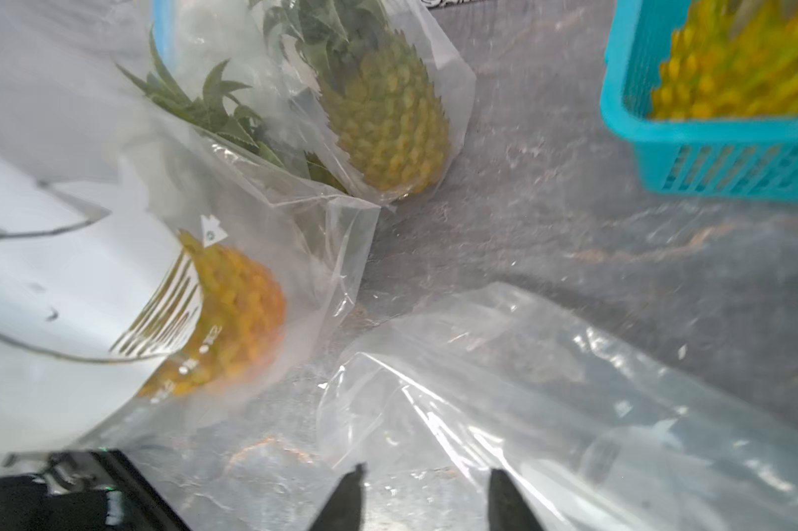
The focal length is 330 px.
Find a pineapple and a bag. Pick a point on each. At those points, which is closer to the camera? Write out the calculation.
Pineapple: at (380, 102), depth ≈ 28.3 cm
Bag: at (684, 497), depth ≈ 21.9 cm
Depths: 21.9 < 28.3
Closer to the camera: bag
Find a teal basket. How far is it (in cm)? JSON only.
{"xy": [760, 162], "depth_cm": 20.7}
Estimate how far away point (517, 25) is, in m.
0.417
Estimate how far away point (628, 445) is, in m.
0.240
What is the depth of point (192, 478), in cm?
39.1
